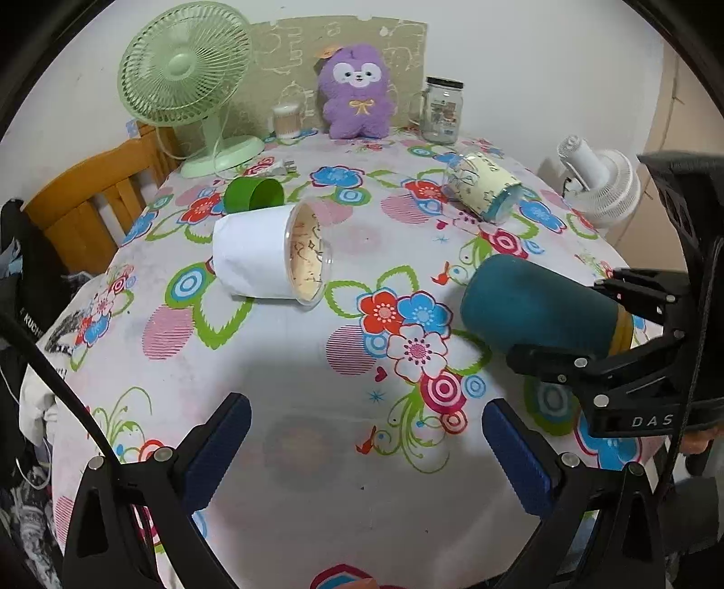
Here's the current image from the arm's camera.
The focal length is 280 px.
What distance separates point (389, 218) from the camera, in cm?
28.0 centimeters
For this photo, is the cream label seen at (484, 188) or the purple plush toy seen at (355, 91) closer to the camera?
the cream label
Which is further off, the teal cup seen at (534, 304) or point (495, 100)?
point (495, 100)
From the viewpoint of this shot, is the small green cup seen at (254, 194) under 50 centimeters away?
yes
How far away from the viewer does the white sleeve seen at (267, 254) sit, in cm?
16.1 centimeters
